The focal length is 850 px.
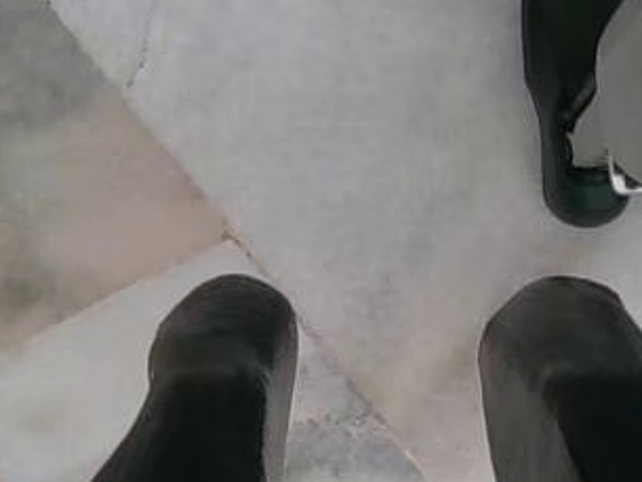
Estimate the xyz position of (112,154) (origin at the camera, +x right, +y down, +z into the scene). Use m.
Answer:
(-0.147, -0.060, 0.596)

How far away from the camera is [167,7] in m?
0.573

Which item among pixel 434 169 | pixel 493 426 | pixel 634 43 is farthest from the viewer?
pixel 434 169

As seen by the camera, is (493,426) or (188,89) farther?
(188,89)

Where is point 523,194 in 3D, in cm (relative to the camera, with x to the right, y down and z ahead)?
(13.9, -3.1, 58.4)

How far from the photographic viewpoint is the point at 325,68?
574 mm

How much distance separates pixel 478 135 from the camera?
574mm

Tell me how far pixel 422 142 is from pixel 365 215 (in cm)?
6.4

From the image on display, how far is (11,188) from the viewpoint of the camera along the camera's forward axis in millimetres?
608

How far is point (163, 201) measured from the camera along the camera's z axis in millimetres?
600

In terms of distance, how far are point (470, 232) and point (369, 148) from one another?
0.091m

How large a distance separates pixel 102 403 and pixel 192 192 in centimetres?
17.8

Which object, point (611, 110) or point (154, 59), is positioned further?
point (154, 59)

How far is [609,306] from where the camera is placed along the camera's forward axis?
97 millimetres

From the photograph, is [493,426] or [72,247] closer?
[493,426]

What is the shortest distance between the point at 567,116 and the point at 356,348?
8.52 inches

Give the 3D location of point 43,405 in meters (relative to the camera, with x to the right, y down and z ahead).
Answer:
(-0.214, 0.127, 0.639)

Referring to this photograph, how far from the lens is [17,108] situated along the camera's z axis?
0.596 m

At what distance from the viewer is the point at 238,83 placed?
1.906ft

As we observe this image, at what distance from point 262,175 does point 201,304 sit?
0.499 m

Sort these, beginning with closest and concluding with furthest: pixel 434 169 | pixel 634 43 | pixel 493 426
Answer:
pixel 493 426 → pixel 634 43 → pixel 434 169

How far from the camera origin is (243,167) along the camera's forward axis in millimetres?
592

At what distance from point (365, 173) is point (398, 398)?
0.167 metres
